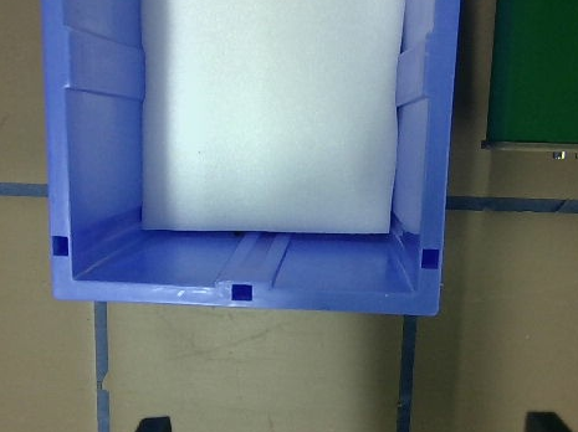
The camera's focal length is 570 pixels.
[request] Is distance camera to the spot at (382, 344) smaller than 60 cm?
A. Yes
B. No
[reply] A.
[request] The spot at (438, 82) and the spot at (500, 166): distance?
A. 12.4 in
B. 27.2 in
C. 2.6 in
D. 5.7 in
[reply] D.
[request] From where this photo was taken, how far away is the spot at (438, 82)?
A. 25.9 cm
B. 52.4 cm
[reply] A.
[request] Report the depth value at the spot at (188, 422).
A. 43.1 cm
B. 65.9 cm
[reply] A.
